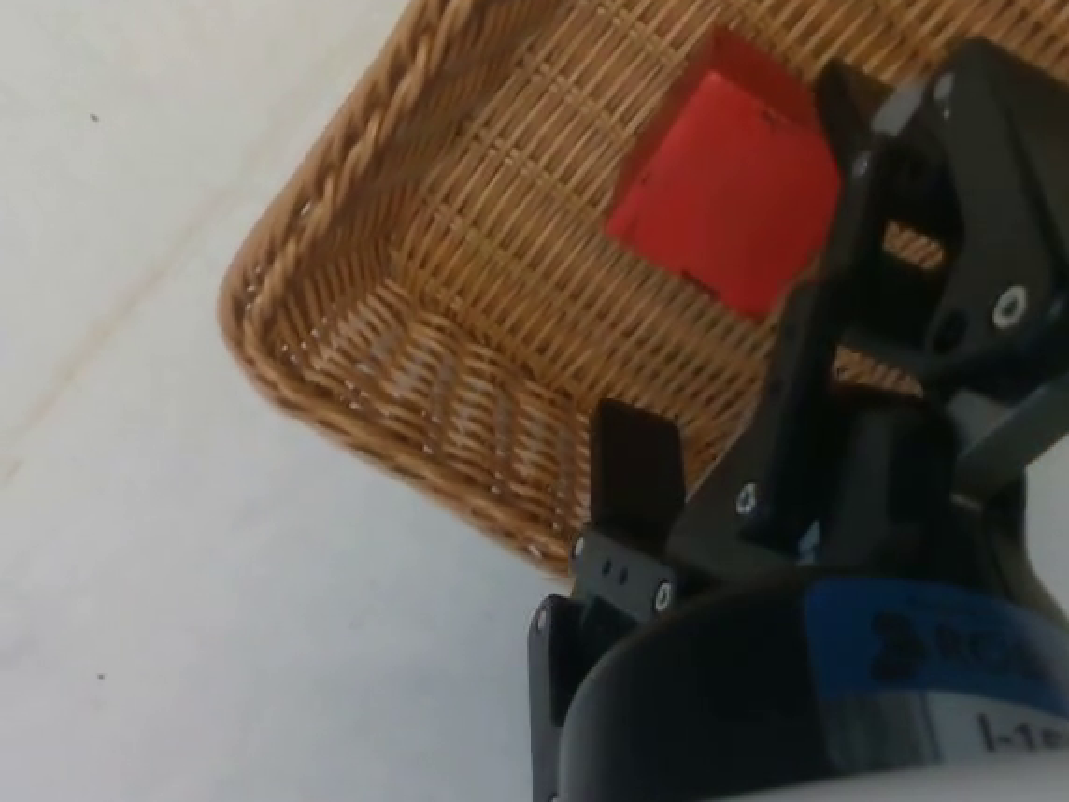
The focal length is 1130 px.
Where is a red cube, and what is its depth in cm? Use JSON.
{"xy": [722, 193], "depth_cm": 29.0}
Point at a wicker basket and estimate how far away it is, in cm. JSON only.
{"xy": [357, 303], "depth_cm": 35.9}
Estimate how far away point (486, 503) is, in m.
0.358
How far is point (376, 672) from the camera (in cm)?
49.7
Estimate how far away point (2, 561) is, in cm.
48.4
